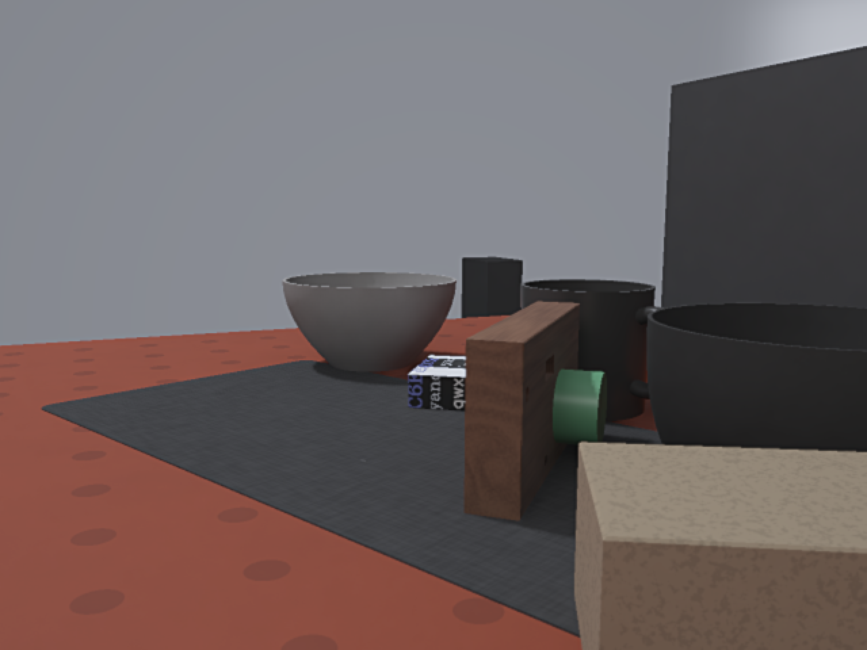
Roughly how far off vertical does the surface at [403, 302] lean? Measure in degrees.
11

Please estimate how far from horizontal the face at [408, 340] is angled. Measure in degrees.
56

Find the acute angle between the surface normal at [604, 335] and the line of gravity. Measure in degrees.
88

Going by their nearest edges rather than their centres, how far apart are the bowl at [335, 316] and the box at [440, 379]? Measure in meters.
0.04

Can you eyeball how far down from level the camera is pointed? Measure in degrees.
8

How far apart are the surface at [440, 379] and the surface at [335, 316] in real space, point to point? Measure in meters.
0.12

